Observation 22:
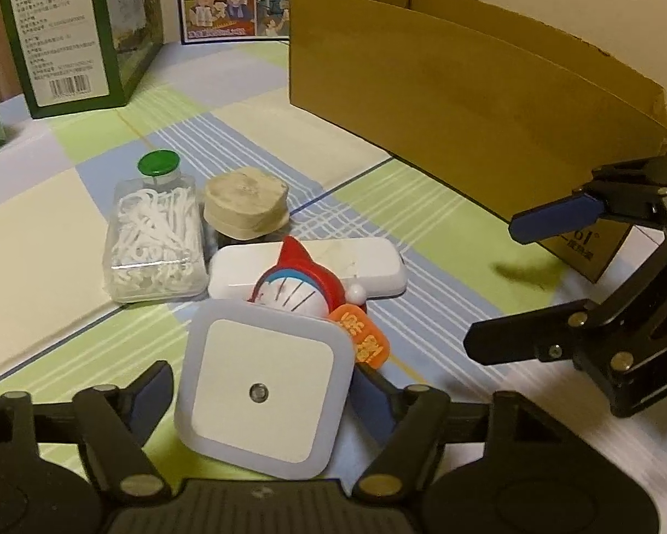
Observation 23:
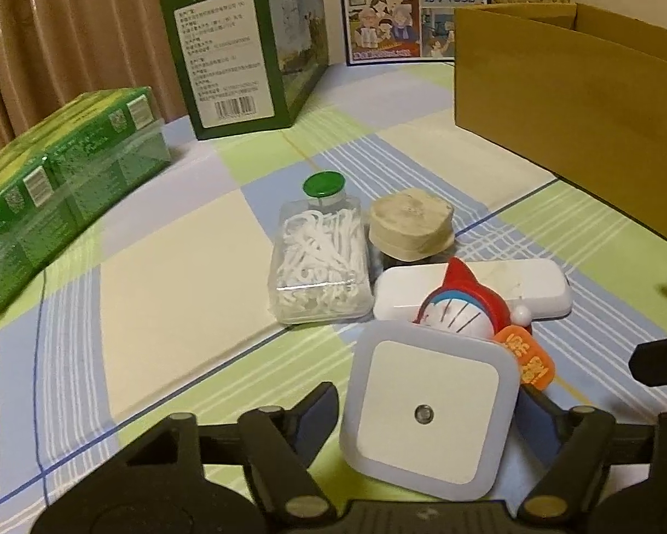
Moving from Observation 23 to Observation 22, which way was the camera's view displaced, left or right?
right

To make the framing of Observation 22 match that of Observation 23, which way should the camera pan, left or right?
left

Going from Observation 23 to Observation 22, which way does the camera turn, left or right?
right

